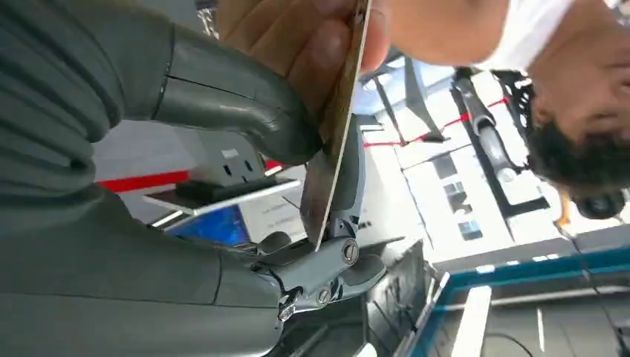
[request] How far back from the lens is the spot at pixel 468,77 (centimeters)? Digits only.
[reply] 174
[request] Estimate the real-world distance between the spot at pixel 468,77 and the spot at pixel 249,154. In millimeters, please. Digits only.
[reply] 1273
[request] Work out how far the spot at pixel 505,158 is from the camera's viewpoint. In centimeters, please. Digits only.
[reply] 163
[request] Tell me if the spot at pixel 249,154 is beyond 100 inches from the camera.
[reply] no
